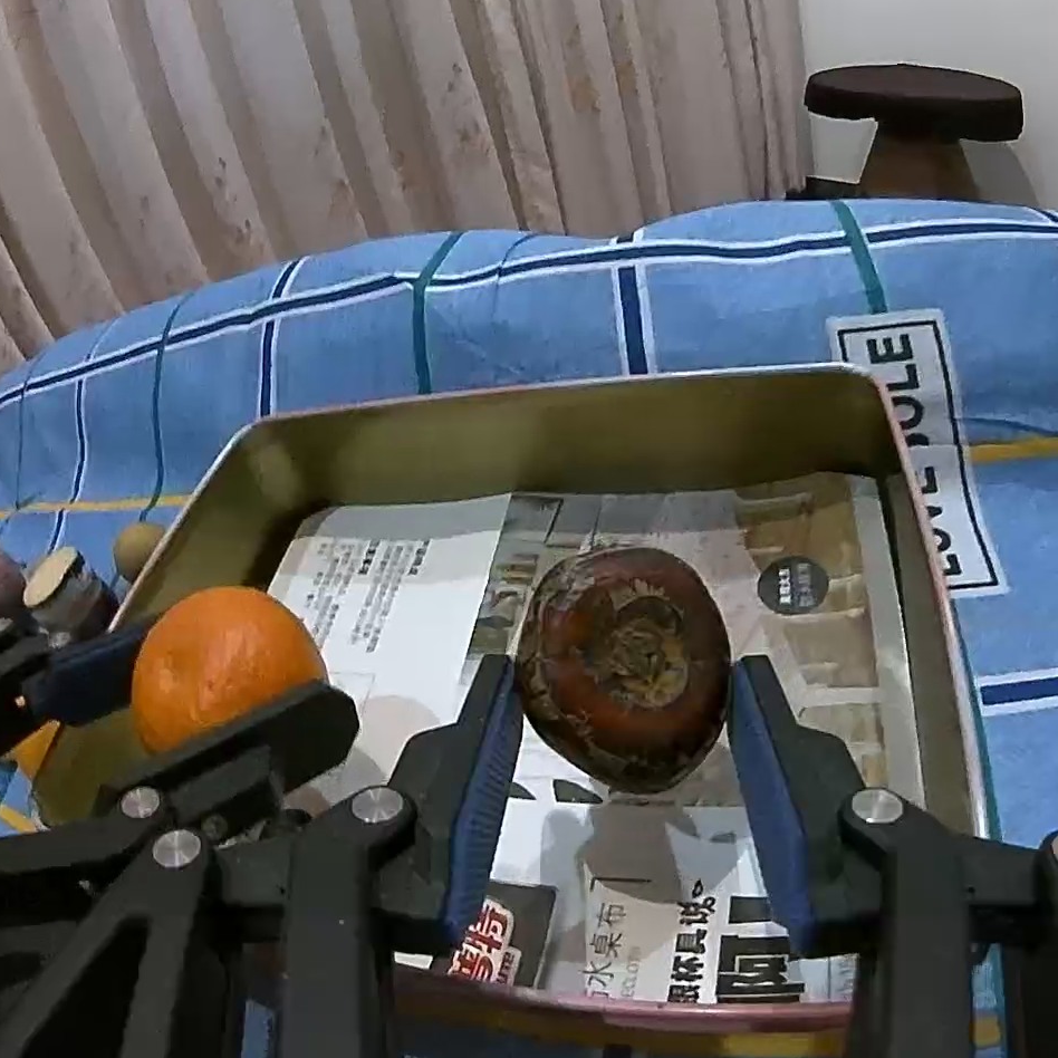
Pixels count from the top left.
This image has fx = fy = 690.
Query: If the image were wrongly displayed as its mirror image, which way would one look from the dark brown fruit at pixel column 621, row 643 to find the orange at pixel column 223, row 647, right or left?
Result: right
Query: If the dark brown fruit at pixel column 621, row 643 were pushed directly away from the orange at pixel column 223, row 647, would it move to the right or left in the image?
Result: right
